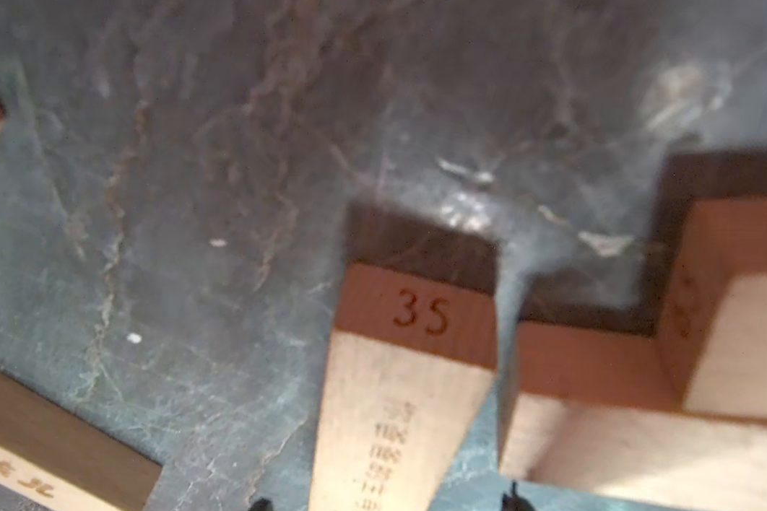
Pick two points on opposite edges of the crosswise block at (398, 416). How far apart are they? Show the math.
True span ≈ 2.5 cm
Endpoints: (322, 398), (466, 432)
Span in pixels = √((466 − 322)² + (432 − 398)²) = 148 px
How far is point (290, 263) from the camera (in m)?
0.086
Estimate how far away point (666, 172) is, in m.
0.064
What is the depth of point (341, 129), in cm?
6.8
